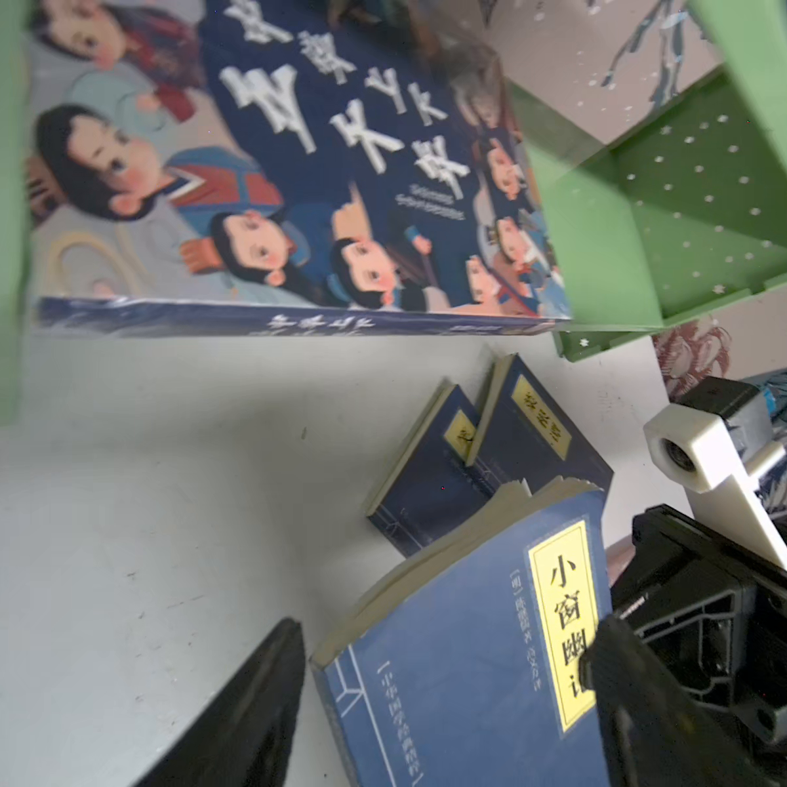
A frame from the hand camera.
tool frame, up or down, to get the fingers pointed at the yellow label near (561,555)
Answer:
down
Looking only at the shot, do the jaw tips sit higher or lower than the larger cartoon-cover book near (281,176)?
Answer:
lower
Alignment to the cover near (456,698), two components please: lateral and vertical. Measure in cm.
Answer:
right by 0.5 centimetres; down by 8.2 centimetres
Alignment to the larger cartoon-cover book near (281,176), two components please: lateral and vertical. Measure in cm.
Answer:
left by 5.3 centimetres; up by 8.0 centimetres
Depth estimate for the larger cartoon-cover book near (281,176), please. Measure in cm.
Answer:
14.6 centimetres
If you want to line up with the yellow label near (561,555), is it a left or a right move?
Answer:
right
